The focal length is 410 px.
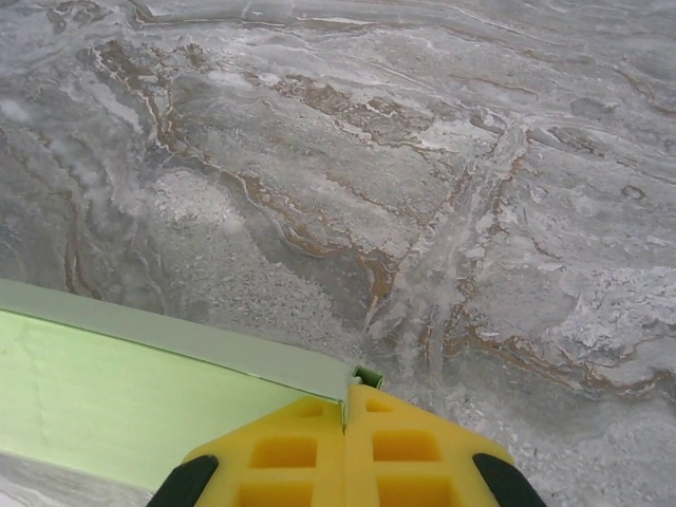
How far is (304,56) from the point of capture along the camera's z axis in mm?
331

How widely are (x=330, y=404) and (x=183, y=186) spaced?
0.222m

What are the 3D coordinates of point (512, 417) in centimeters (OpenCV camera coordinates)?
(8.4, 8.0, 19.9)

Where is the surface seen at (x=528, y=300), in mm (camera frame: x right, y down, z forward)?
(105, 26, 229)

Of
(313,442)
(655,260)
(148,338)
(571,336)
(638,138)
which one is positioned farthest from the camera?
(638,138)

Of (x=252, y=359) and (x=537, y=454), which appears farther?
(x=537, y=454)

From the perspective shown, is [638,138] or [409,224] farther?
[638,138]

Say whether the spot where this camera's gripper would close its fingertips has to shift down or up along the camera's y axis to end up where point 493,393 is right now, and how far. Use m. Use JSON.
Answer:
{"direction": "down", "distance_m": 0.034}

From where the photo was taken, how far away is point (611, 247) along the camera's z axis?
0.246 metres

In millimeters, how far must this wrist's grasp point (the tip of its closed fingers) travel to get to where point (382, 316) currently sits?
133

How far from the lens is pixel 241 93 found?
309 mm

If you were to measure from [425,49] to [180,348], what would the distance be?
327 mm

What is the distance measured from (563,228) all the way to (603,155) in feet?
0.243

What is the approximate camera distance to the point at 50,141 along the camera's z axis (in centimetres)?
28.6

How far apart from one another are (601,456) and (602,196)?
0.158 m

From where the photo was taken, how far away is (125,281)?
0.767 feet

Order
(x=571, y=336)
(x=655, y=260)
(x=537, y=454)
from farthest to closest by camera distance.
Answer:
1. (x=655, y=260)
2. (x=571, y=336)
3. (x=537, y=454)

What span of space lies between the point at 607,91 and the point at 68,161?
0.396m

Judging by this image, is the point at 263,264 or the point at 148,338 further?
the point at 263,264

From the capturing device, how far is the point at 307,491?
0.188ft

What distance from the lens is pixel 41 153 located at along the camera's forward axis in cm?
28.0

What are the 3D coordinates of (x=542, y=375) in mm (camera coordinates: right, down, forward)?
(103, 62, 209)

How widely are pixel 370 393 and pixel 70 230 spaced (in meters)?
0.241

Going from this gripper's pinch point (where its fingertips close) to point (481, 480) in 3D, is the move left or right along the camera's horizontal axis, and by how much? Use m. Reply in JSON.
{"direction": "right", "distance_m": 0.019}

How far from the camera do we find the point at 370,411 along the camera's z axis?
79 millimetres

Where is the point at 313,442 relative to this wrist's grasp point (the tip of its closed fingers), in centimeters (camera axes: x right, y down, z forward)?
(-0.6, -0.3, -2.3)

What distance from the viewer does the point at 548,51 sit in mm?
336
